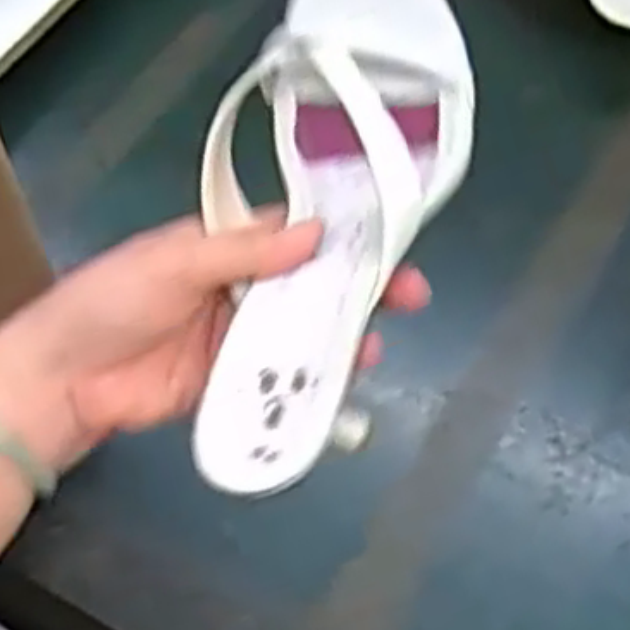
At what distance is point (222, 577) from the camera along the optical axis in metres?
0.634

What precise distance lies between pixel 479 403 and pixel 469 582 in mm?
113

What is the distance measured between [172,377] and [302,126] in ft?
0.434

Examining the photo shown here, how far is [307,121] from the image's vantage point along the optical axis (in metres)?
0.506

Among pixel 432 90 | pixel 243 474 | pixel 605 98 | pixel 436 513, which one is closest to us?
pixel 243 474

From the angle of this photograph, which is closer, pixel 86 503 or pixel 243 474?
pixel 243 474

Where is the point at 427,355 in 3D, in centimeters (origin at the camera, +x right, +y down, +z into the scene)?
(6.8, 2.5, 71.6)

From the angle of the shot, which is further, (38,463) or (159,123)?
(159,123)

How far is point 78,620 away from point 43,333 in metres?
0.263

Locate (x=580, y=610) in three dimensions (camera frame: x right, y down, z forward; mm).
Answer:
(141, 157, 625)

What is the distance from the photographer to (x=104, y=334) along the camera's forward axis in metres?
0.428

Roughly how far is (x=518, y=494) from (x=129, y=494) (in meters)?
0.219

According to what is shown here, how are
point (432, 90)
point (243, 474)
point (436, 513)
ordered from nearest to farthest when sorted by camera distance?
point (243, 474) → point (432, 90) → point (436, 513)

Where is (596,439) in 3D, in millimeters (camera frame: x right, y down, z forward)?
(162, 72, 679)

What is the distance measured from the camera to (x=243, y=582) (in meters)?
0.631

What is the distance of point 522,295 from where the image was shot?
0.737 metres

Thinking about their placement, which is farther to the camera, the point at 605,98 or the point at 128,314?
the point at 605,98

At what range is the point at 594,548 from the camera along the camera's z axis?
64.4 centimetres

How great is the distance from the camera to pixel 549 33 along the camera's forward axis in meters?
0.911

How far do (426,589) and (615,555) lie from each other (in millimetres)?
106

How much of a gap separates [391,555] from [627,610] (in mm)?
128

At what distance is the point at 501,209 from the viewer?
0.786 meters

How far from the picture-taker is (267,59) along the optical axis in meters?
0.479
